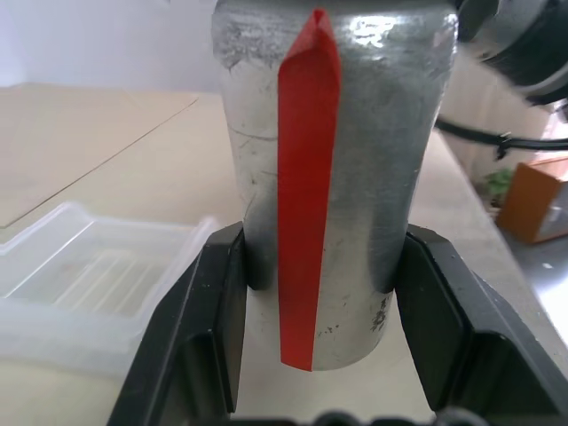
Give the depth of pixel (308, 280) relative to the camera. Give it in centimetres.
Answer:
7.9 centimetres
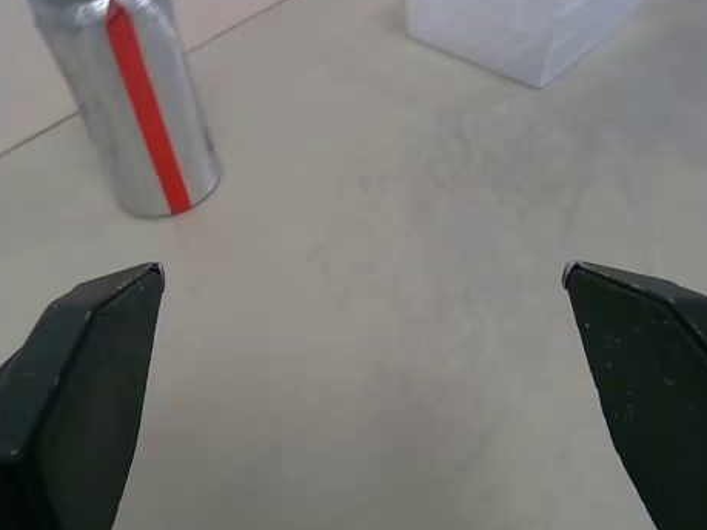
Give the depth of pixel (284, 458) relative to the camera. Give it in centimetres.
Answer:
17.5 centimetres
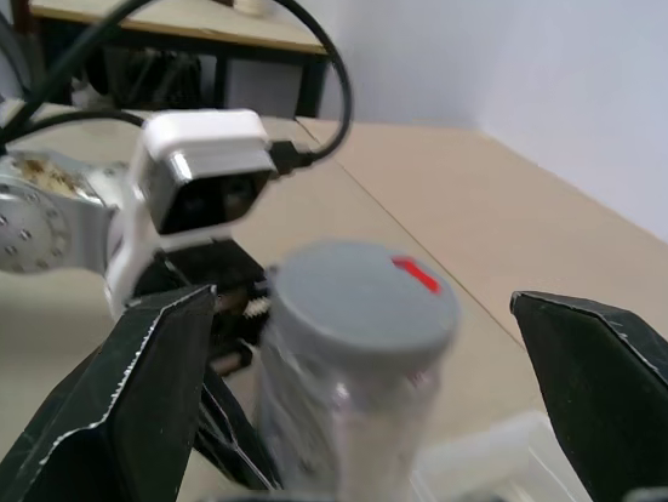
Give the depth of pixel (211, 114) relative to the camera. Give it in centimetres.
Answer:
17.1 centimetres
